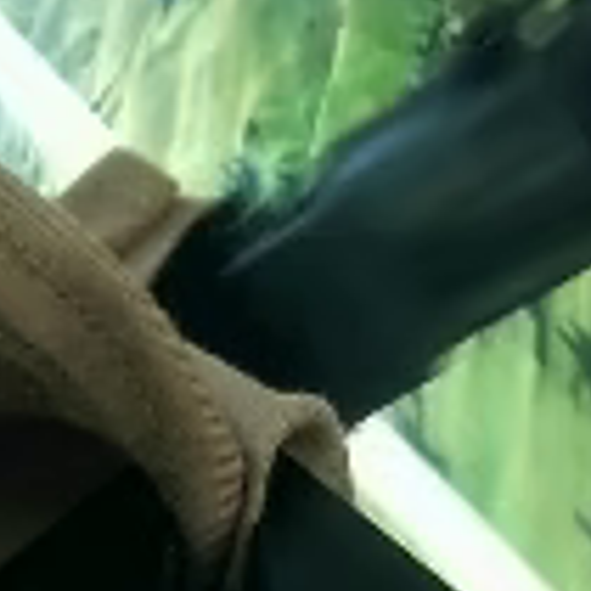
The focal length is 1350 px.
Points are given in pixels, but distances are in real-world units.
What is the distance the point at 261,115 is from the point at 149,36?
0.071m

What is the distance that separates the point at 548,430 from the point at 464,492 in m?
0.071

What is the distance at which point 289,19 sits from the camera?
2.457ft

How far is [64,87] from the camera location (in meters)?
0.639

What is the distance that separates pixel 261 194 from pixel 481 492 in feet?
0.573

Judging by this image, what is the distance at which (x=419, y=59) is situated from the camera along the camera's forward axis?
0.782m

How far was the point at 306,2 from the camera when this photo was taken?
76.5 cm

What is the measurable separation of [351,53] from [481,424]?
23.4cm

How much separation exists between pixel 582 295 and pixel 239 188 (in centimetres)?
20.1

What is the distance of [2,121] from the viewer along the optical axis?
0.608 meters

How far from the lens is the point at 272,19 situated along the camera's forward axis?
0.742 m

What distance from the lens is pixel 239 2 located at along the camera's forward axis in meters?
0.736

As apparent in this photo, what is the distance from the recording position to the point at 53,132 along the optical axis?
619 millimetres

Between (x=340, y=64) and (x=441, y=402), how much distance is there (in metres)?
0.212

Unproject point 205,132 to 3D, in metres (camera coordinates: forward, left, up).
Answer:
(0.667, 0.044, 0.081)

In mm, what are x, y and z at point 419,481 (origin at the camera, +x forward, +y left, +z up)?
(605, -54, -82)

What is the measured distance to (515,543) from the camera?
61.3cm

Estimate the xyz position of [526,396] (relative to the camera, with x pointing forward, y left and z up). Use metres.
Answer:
(0.669, -0.111, -0.049)
